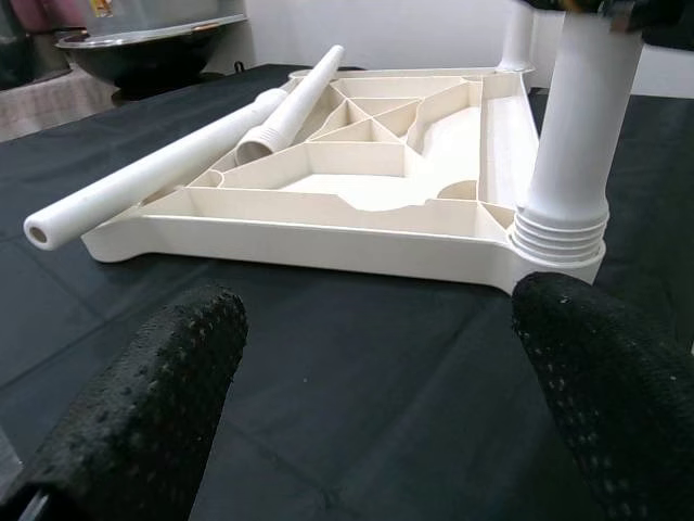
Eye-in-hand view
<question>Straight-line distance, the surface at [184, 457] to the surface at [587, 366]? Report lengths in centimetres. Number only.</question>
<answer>6.7</answer>
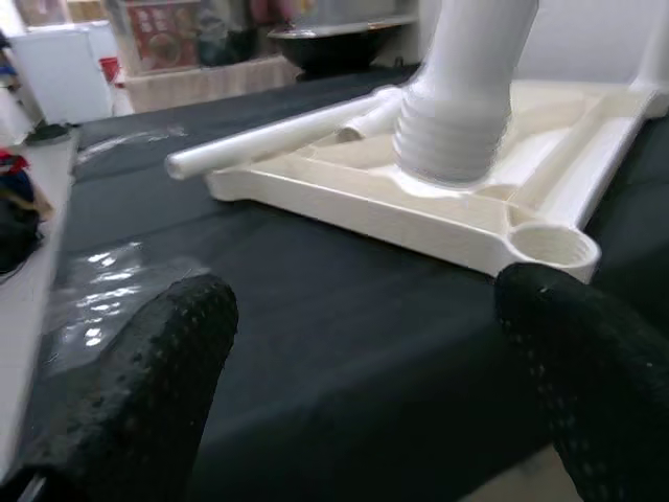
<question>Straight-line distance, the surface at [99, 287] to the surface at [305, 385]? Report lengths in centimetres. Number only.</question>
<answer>17.9</answer>
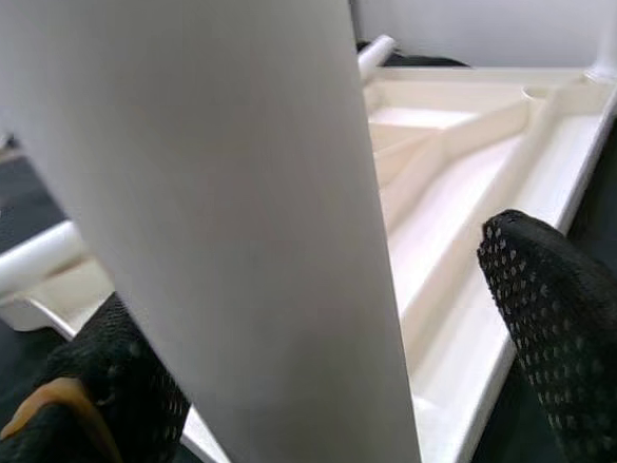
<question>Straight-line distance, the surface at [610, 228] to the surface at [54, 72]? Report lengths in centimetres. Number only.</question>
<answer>31.3</answer>
